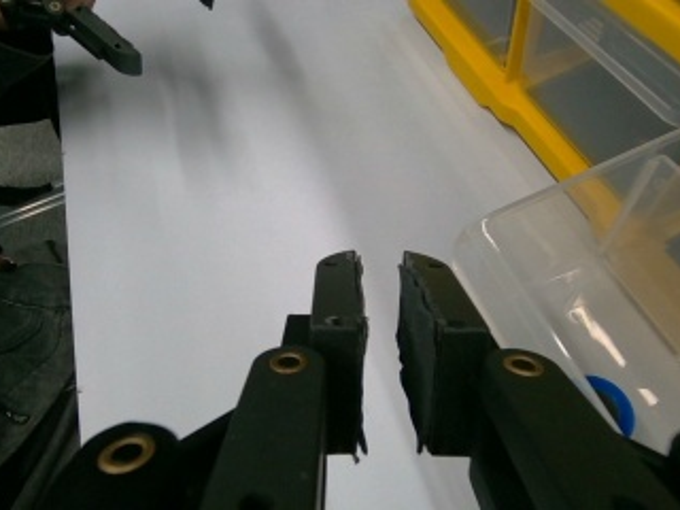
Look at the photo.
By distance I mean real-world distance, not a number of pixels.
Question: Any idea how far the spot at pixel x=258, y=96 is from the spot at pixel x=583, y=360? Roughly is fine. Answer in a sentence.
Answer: The distance from the spot at pixel x=258, y=96 to the spot at pixel x=583, y=360 is 29 centimetres.

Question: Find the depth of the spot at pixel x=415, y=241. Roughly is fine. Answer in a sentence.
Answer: The camera sees the spot at pixel x=415, y=241 at a depth of 27 centimetres.

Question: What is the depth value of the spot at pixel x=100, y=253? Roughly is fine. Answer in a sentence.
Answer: Looking through the camera, the spot at pixel x=100, y=253 is about 31 centimetres away.

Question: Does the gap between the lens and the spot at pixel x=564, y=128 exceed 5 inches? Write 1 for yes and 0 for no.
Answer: 1

